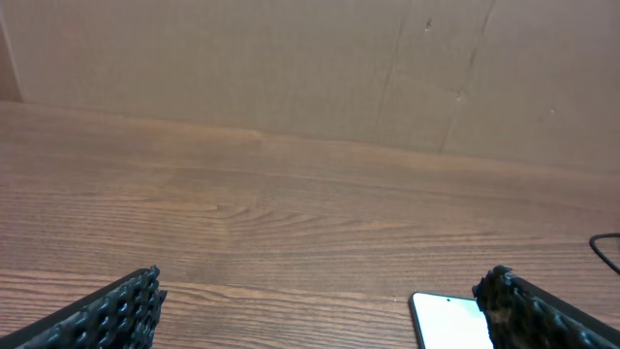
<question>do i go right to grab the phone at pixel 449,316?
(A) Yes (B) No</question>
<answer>(A) Yes</answer>
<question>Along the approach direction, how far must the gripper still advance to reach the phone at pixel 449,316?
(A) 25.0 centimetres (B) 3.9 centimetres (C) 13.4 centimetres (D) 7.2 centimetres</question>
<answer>(C) 13.4 centimetres</answer>
